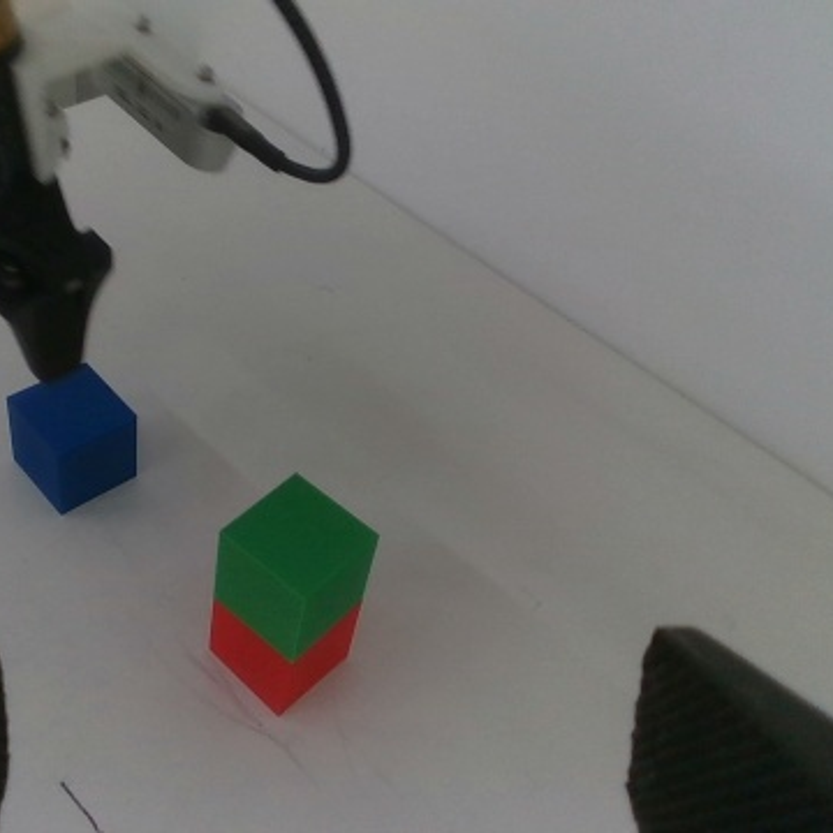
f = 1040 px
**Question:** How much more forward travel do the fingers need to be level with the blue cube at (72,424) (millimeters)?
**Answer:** 407 millimeters

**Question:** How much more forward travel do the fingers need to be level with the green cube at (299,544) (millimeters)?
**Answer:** 289 millimeters

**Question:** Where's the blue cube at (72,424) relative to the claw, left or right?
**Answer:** left

